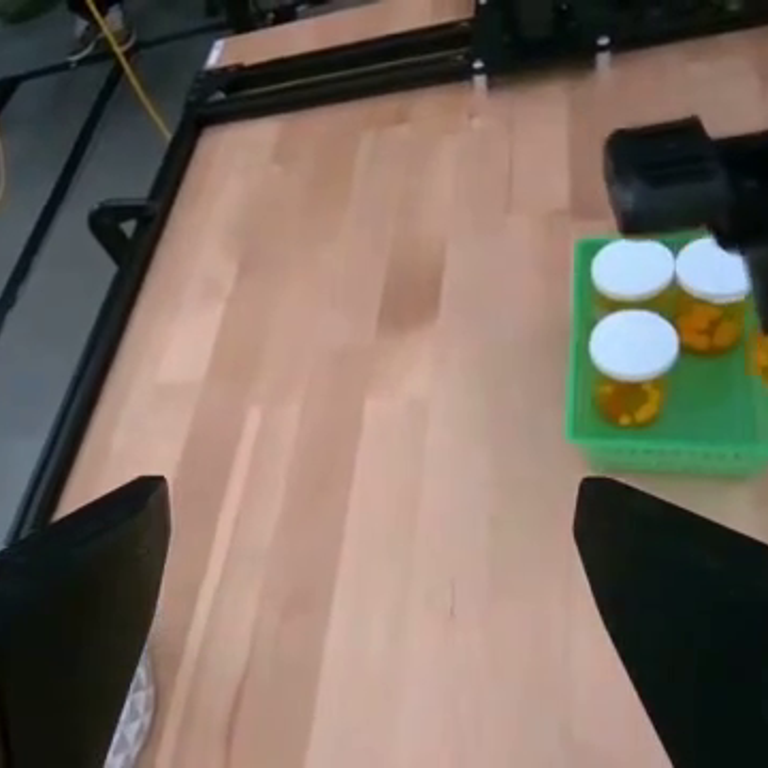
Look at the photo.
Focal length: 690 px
The gripper must shift which way to line up with the cap located at (x=632, y=265), left or right? Right.
How far the fingers are from the pill bottle located at (x=632, y=342)? The pill bottle located at (x=632, y=342) is 33.6 centimeters away.
Does the green basket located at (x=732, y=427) appear on the left or right relative to the tool tip? From what I can see, right.
how far do I still have to push forward to be even with the green basket Estimated 28.1 centimeters.
